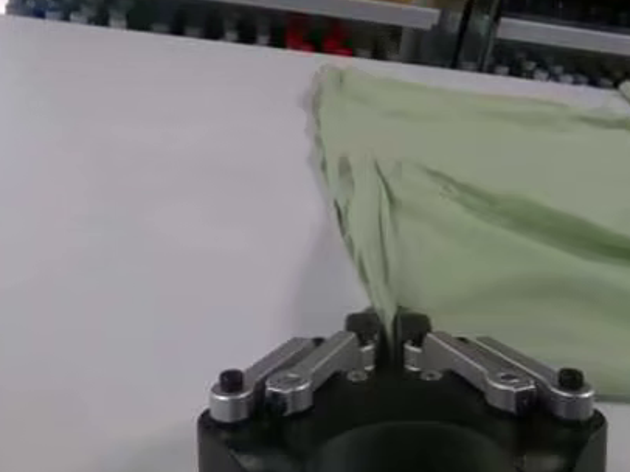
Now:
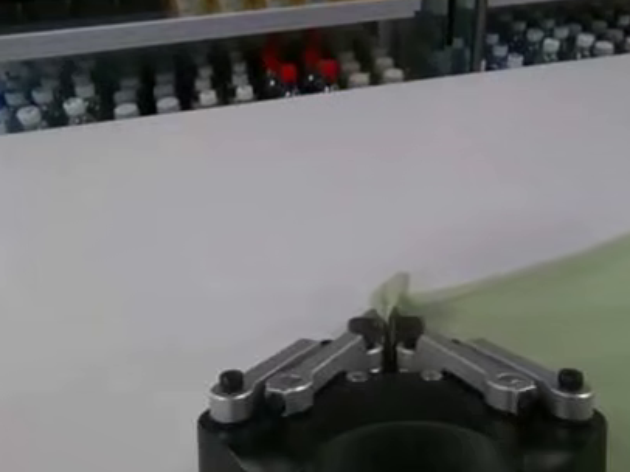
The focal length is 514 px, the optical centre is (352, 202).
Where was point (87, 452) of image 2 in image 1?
[35, 223]
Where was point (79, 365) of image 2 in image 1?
[47, 175]
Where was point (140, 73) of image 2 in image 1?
[171, 22]
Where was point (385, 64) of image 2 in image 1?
hidden
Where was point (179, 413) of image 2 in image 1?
[109, 219]
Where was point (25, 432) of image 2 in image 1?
out of view
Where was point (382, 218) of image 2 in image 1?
[315, 144]
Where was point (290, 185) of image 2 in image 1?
[253, 107]
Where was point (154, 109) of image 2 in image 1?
hidden
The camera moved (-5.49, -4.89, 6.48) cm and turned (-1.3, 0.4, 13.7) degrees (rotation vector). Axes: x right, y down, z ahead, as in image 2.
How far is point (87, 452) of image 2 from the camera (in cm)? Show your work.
Same point in image 1: (35, 223)
Lens distortion: small
Corrected for the turn = (35, 223) rotated by (1.3, -0.4, -13.7) degrees = (43, 287)
Disparity in y = 287 - 452 = -165 px
Pixels from centre = 287 - 202 = 85 px
Depth = (focal length × move down - pixels from centre × move ahead) / disparity = (514 × (-4.89) - 85 × 6.48) / (-165) = (-2513.46 - 550.8) / (-165) = -3064.26 / (-165) = 18.6 cm
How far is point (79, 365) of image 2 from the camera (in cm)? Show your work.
Same point in image 1: (47, 175)
Lens distortion: small
Corrected for the turn = (47, 175) rotated by (1.3, -0.4, -13.7) degrees = (43, 237)
Disparity in y = 237 - 365 = -128 px
Pixels from centre = 237 - 202 = 35 px
Depth = (focal length × move down - pixels from centre × move ahead) / disparity = (514 × (-4.89) - 35 × 6.48) / (-128) = (-2513.46 - 226.8) / (-128) = -2740.26 / (-128) = 21.4 cm
